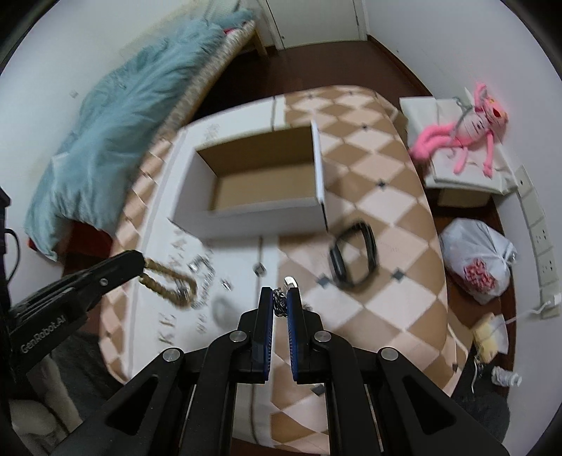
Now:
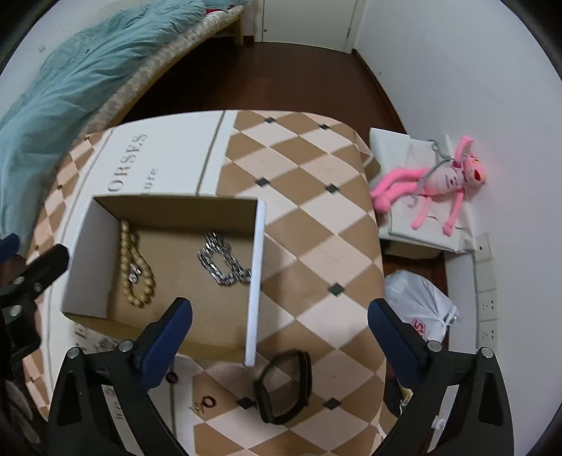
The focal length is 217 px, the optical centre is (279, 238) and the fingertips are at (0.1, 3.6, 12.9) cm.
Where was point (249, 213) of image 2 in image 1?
[307, 138]
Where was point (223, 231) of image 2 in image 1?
[289, 161]
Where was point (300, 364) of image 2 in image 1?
[363, 234]
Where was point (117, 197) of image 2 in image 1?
[215, 146]
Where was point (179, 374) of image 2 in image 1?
[266, 266]
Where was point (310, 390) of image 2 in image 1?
[377, 260]
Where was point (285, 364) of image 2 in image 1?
[352, 240]
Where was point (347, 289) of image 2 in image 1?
[390, 183]
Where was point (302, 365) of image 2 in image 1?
[365, 233]
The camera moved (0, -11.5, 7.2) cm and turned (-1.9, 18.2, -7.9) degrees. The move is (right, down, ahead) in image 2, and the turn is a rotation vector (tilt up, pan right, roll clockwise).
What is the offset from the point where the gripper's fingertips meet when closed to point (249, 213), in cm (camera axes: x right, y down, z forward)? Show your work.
Same point in image 1: (307, 138)
Lens distortion: too large to triangulate
Depth by eye ~ 17.5 cm
Right of the camera = (x - centre x) * depth / focal length = (249 - 279) * 17.5 / 217 = -2.4 cm
Down from the camera = (y - centre y) * depth / focal length = (213 - 238) * 17.5 / 217 = -2.0 cm
Offset = (right, down, depth) - fingertips = (-2.4, -2.0, 17.5) - (0.1, 3.6, 12.9) = (-2.5, -5.6, 4.6) cm
If I closed now, would that point be between the fingertips? no
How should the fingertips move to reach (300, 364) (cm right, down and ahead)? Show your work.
Same point in image 1: (363, 234)
Lens distortion: too large to triangulate
Depth by eye ~ 16.3 cm
Right of the camera ~ 1.8 cm
Down from the camera ~ 10.8 cm
Offset = (right, down, depth) - fingertips = (1.8, 10.8, 16.3) - (0.1, 3.6, 12.9) = (1.7, 7.2, 3.4) cm
If I closed now, would that point be between the fingertips? no
